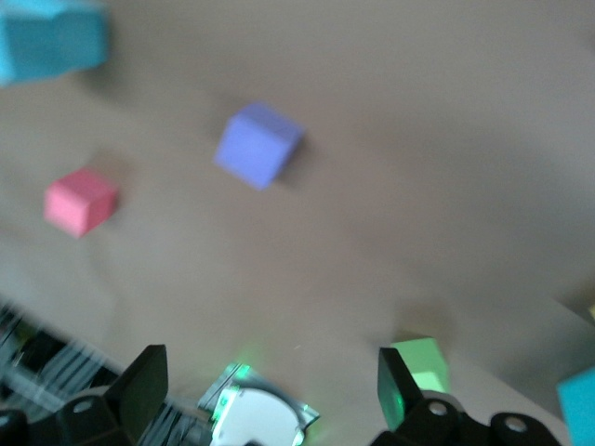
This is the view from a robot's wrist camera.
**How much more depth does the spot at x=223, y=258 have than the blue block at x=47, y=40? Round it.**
Roughly 0.17 m farther from the camera.

